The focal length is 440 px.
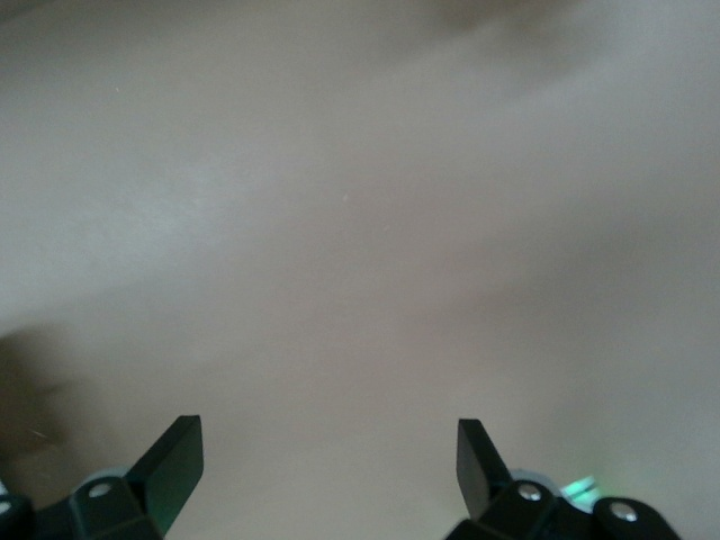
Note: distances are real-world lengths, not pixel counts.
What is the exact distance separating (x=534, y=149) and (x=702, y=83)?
0.229 m

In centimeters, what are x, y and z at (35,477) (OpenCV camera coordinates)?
(-47.7, 30.0, 62.9)

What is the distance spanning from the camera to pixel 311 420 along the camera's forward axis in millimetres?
623

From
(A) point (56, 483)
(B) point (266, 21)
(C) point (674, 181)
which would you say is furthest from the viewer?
(A) point (56, 483)

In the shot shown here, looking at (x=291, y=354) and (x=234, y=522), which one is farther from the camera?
(x=234, y=522)

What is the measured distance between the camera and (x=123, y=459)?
0.628 metres

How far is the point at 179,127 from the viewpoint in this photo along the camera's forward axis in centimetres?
55.5

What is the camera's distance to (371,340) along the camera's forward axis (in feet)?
1.987

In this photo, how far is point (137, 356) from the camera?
0.602 metres

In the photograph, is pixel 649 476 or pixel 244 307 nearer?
pixel 244 307

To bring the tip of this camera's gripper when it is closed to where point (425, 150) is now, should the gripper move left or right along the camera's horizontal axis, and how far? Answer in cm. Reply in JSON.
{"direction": "right", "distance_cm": 9.3}

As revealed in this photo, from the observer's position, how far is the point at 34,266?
579 mm

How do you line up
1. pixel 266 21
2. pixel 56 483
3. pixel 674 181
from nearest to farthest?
pixel 266 21 < pixel 674 181 < pixel 56 483

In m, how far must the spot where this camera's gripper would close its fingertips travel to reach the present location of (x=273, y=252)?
0.441

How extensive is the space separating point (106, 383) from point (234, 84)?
445 mm

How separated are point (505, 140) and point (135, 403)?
0.624 meters

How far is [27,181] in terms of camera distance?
561mm

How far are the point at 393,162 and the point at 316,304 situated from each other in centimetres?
21.5

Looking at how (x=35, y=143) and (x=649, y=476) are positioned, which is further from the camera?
(x=649, y=476)

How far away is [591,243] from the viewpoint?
1.934 feet

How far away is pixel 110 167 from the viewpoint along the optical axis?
0.561 metres

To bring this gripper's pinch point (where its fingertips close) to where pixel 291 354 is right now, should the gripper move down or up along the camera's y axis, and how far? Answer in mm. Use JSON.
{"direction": "down", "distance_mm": 56}

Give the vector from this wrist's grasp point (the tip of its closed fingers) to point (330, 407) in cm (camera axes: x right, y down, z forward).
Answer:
(-3.6, 13.4, 45.7)

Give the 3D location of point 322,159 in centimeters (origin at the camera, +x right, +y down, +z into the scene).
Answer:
(-5.3, -14.6, 56.4)

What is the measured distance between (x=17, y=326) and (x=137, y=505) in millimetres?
639

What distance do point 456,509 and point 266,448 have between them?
300 millimetres

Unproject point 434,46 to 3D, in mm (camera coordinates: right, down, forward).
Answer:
(91, -283, 545)
